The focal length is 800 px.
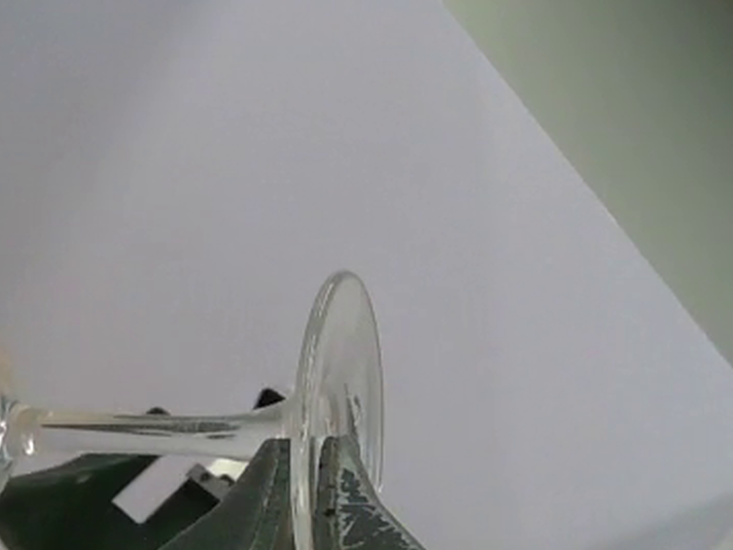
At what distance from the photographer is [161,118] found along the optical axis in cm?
87.7

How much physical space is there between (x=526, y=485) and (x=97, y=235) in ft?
1.80

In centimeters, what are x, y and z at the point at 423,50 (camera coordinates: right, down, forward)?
(6.2, -24.4, 88.9)

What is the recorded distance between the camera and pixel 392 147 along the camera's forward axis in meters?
0.89

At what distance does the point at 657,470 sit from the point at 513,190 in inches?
14.24

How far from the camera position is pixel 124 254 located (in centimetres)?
87.0

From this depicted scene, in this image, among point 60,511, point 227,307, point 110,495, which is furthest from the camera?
point 227,307

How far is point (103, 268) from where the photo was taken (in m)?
0.87

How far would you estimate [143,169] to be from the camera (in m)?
0.87

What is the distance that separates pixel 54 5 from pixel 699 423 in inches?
33.88

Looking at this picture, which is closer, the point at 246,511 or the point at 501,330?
the point at 246,511

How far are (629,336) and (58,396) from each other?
2.093 ft

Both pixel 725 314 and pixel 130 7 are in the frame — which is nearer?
pixel 130 7

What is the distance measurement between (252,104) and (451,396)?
1.273ft

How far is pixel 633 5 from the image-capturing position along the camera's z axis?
7.171 feet

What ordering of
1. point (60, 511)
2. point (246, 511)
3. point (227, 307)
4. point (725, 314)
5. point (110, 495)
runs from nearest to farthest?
point (246, 511) < point (60, 511) < point (110, 495) < point (227, 307) < point (725, 314)

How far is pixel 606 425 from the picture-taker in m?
0.90

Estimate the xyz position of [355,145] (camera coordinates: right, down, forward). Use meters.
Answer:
(-0.013, -0.141, 0.884)

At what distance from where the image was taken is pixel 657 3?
2.20 meters

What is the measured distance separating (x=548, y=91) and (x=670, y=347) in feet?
4.42

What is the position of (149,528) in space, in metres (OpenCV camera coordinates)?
(-0.107, 0.125, 0.387)

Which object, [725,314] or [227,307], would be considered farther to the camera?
[725,314]

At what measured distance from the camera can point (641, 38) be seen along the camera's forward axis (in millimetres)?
2180
